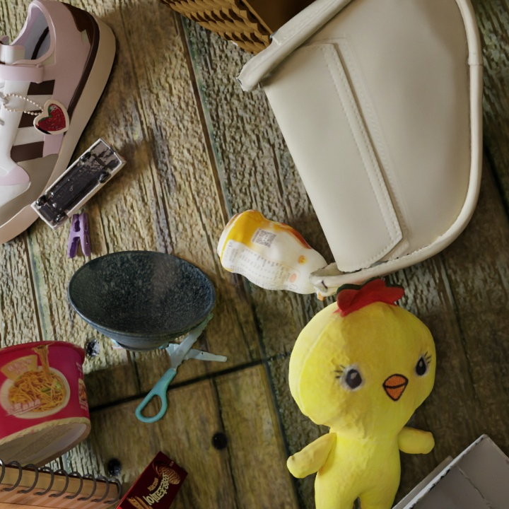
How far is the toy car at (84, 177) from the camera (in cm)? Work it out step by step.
Opposite edges: (42, 219), (114, 149)
True size across the line of sight ≈ 10.9 cm
Size in pixels = √((114 − 42)² + (219 − 149)²) = 100 px
Focal length ≈ 650 px
Distance from the camera = focal length × true size / size in pixels = 650 × 10.9 / 100 = 70.8 cm
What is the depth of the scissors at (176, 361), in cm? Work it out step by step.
Opposite edges: (211, 314), (139, 420)
True size across the line of sight ≈ 13.0 cm
Size in pixels = √((211 − 139)² + (420 − 314)²) = 128 px
Distance from the camera = focal length × true size / size in pixels = 650 × 13.0 / 128 = 66.0 cm
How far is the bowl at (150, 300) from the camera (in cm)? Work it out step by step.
Opposite edges: (68, 300), (215, 300)
True size across the line of sight ≈ 14.1 cm
Size in pixels = 215 − 68 = 147 px
Distance from the camera = focal length × true size / size in pixels = 650 × 14.1 / 147 = 62.3 cm
